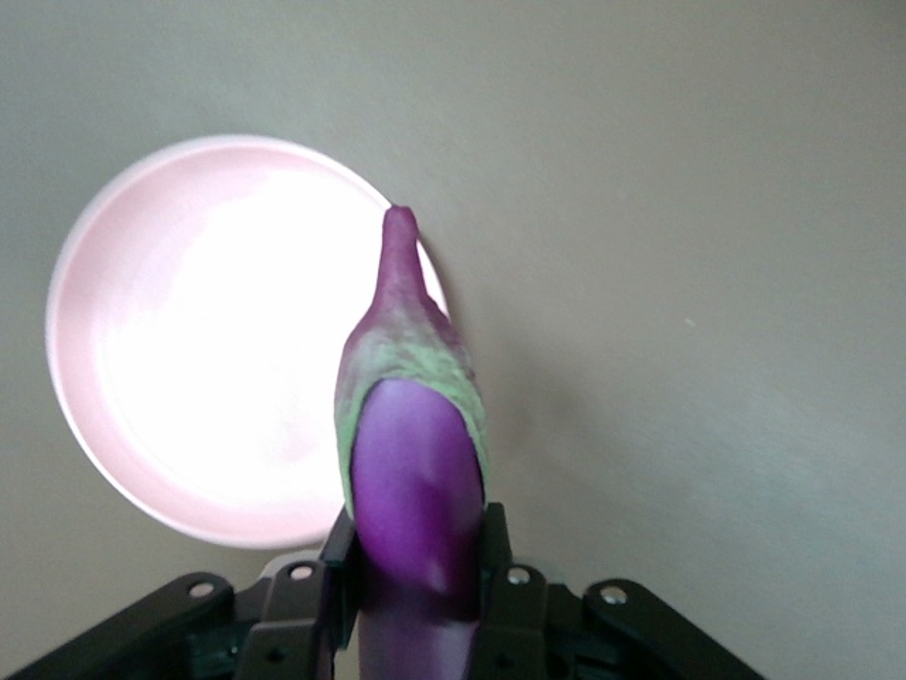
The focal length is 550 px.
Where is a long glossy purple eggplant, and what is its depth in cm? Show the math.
Position in the image: (412, 468)
Endpoints: (338, 445), (481, 440)
Size in pixels = √((481 - 338)² + (445 - 440)²) = 143 px
True size ≈ 3.4 cm
Distance from the camera = focal length × true size / size in pixels = 550 × 3.4 / 143 = 13.1 cm
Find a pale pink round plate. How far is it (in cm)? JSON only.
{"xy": [156, 468], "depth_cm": 28.4}
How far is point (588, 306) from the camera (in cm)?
28.2
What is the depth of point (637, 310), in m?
0.281
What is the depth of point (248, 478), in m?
0.288
